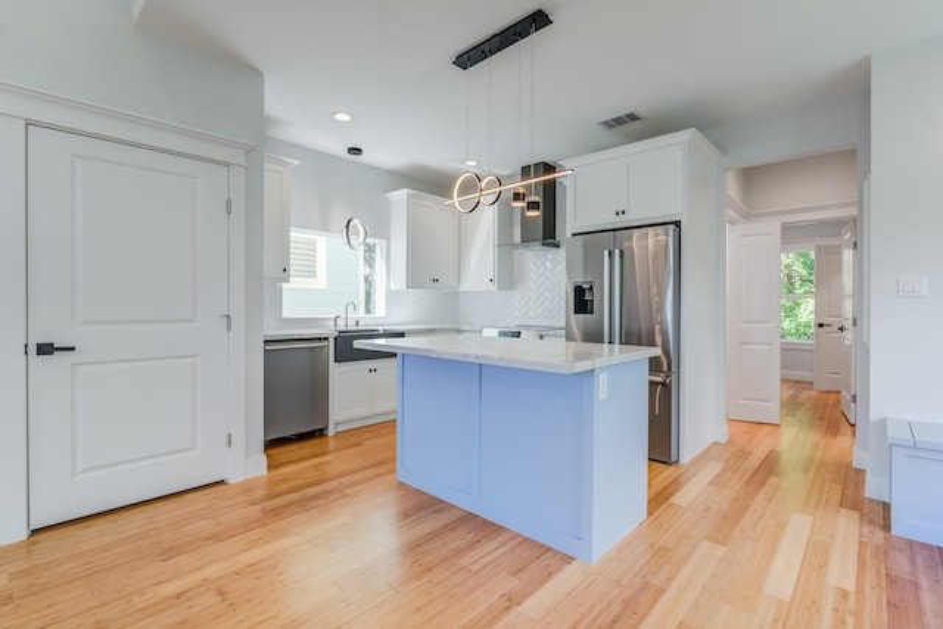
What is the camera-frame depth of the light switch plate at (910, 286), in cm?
261.7
